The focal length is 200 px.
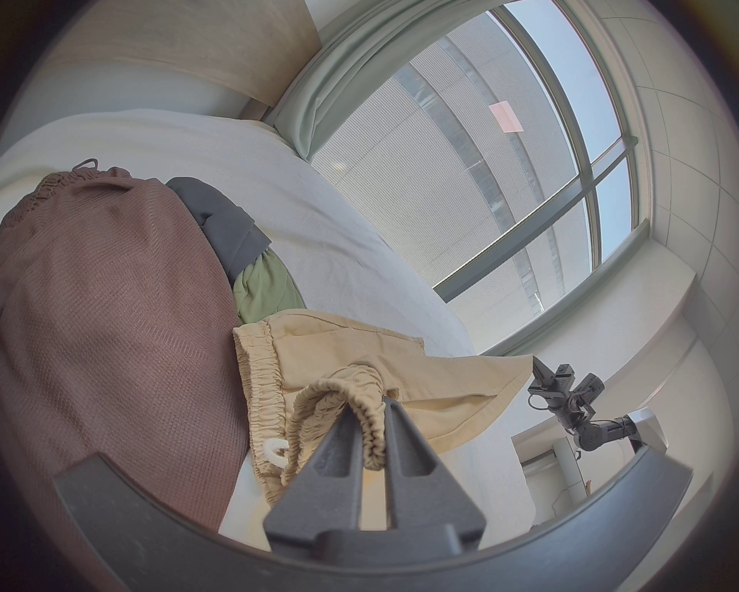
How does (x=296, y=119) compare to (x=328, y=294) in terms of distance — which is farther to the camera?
(x=296, y=119)

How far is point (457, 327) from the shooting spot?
1.282 metres

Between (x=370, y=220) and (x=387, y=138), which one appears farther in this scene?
(x=370, y=220)

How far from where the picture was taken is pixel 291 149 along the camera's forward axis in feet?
2.450

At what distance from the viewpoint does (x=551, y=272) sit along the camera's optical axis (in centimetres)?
141.5

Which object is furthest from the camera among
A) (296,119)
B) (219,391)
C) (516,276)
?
(516,276)

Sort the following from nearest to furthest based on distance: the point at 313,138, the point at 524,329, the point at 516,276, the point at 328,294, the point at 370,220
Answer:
the point at 328,294 < the point at 313,138 < the point at 370,220 < the point at 516,276 < the point at 524,329

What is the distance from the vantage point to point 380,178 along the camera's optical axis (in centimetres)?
104.0

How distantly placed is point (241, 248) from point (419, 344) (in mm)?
467

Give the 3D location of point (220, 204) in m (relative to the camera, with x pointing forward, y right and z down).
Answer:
(0.188, -0.176, -0.108)

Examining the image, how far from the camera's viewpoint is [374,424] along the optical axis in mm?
65

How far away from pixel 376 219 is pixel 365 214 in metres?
0.071

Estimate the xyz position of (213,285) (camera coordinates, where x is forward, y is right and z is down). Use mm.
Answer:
(152, -141, -10)

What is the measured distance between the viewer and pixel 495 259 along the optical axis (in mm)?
1277

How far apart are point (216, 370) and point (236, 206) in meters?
0.201

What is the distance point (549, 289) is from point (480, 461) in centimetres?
190.0

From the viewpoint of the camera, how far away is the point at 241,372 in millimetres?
145

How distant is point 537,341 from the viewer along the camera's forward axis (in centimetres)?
163.0

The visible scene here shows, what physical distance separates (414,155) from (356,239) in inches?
29.11

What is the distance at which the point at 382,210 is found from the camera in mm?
1156

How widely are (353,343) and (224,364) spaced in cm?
18.5

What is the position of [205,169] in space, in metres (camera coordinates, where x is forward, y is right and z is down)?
(0.244, -0.283, -0.218)
